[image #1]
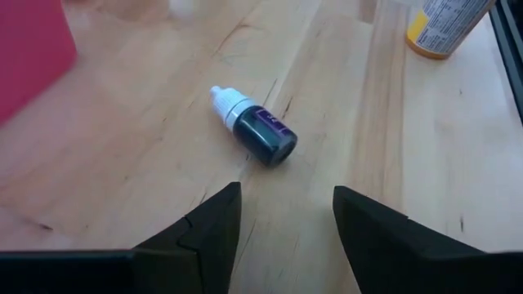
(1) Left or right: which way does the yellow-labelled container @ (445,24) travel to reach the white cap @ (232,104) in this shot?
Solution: left
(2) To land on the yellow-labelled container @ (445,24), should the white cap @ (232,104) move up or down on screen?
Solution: up
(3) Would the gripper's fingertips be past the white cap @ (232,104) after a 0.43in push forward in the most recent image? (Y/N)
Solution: N
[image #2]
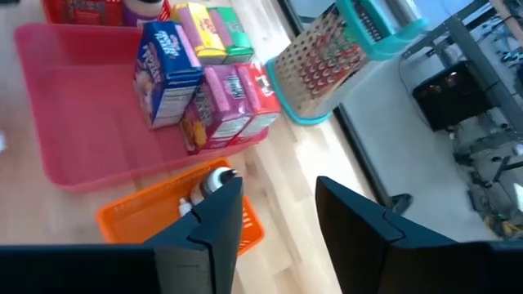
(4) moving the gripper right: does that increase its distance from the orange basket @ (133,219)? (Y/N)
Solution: Y
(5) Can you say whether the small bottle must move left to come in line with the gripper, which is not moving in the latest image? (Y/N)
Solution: N
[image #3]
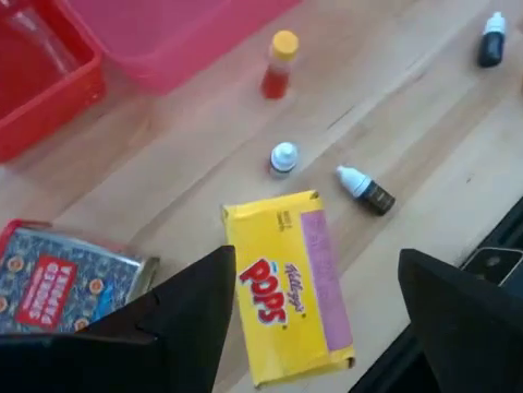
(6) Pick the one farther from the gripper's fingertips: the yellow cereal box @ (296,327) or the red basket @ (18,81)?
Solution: the red basket
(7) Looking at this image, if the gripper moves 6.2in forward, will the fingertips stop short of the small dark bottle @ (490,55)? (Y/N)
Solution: Y
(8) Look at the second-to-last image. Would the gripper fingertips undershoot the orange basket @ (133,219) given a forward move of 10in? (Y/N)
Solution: N
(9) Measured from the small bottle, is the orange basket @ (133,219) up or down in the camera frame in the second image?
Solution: down
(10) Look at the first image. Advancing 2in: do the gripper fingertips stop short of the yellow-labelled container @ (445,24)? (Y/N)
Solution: Y
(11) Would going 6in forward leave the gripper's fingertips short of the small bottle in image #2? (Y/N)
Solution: Y
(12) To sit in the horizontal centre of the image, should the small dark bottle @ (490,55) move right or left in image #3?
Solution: left
